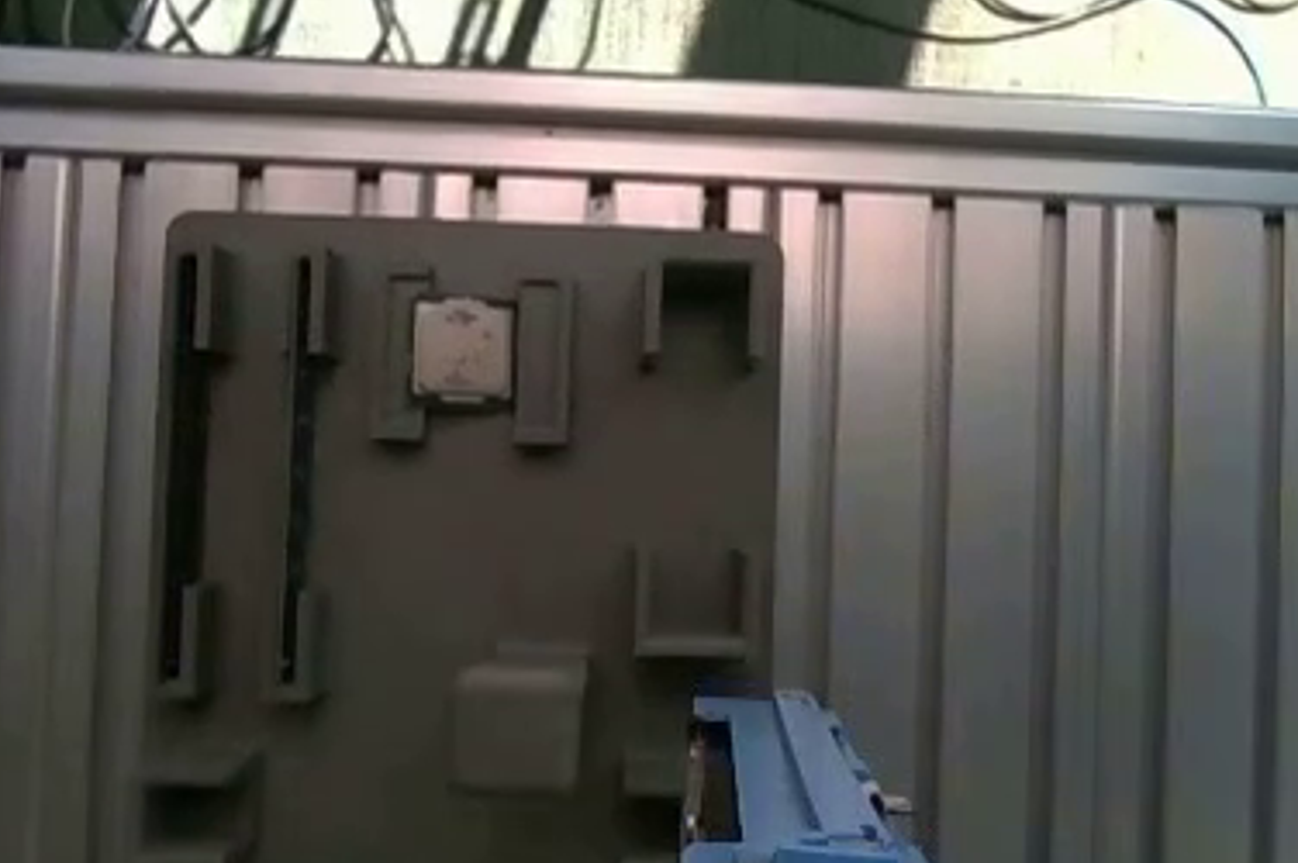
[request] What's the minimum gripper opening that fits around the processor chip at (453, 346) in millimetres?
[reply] 32 mm
